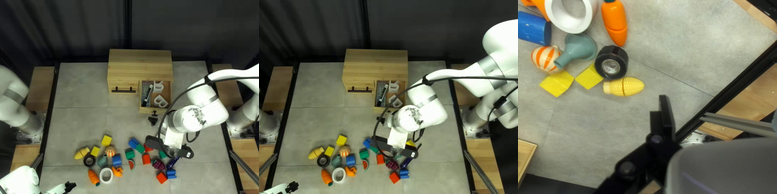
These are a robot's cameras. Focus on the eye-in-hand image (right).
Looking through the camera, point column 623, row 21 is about 29 centimetres away.
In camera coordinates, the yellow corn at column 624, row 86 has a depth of 36 centimetres.
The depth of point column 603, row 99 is 43 centimetres.
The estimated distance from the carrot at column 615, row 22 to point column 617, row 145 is 37 centimetres.
